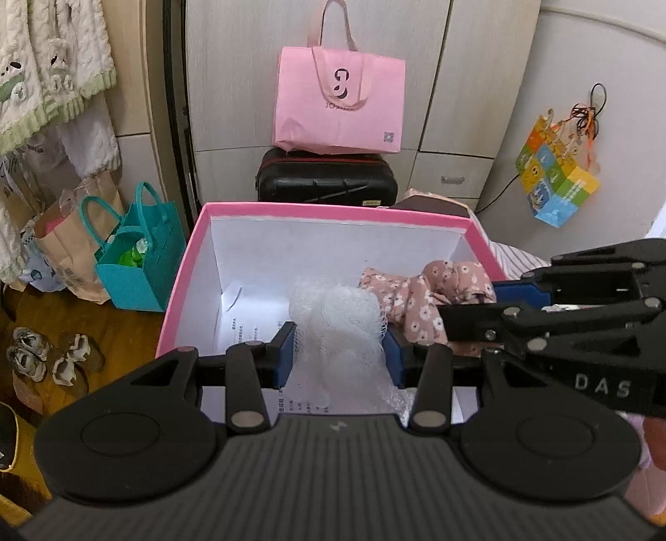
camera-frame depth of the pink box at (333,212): 22.0 cm
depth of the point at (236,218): 21.6 cm
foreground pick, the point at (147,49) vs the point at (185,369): the point at (185,369)
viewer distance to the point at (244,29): 59.3 cm
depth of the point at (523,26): 64.9 cm
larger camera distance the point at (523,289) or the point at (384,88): the point at (384,88)
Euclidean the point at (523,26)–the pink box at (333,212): 102.1 cm
